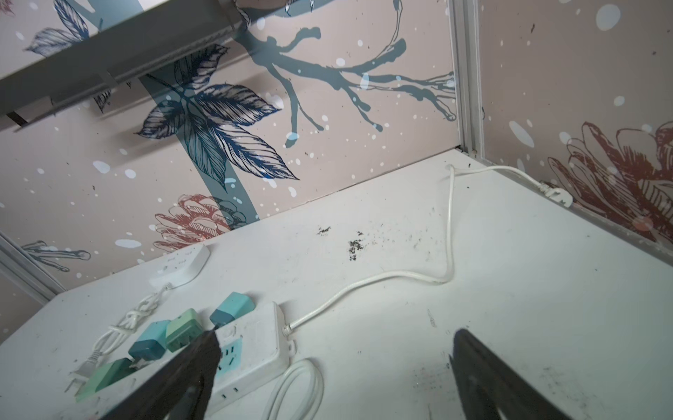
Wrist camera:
(1) Is the pixel column number of the green plug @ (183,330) higher than that of the image's centre column?
Solution: no
(2) Which side edge of the image, right or left, would the green plug reach first if pushed sideways along the shortest route out?
Solution: left
